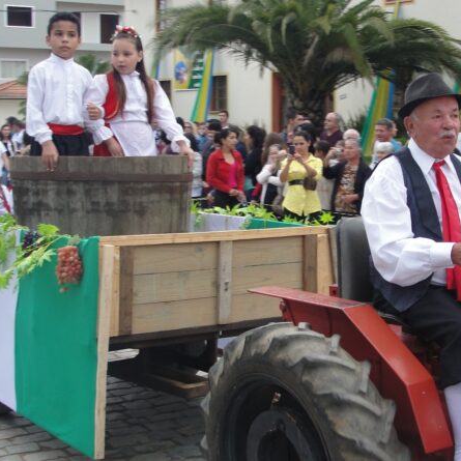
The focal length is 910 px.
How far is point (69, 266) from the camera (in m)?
4.598
